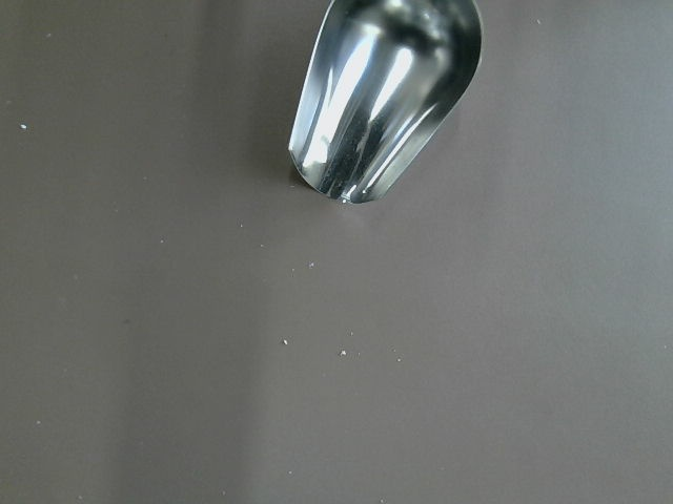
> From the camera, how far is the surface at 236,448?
32.5 centimeters.
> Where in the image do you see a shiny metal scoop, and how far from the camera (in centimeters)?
383,95, 30.4 centimeters
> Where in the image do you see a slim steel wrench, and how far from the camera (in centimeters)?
Can't see any slim steel wrench.
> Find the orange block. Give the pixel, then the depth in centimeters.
Orange block not found.
